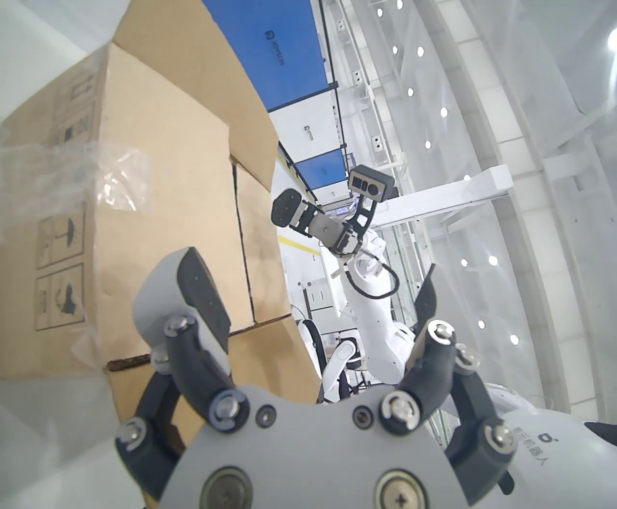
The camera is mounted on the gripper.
Prompt: Not the pixel distance, the real one: how far is the spot at pixel (493, 420) from the spot at pixel (320, 225)?
Response: 0.32 metres

Prompt: Estimate how far the spot at pixel (310, 167) lies from the spot at pixel (90, 319) in the physical scene.
Response: 4.36 metres

Prompt: whats closer to the camera the spot at pixel (417, 206) or the spot at pixel (316, 53)
Response: The spot at pixel (316, 53)

Prompt: Please identify which of the spot at pixel (421, 168) and the spot at pixel (493, 420) is nearest the camera.
Response: The spot at pixel (493, 420)

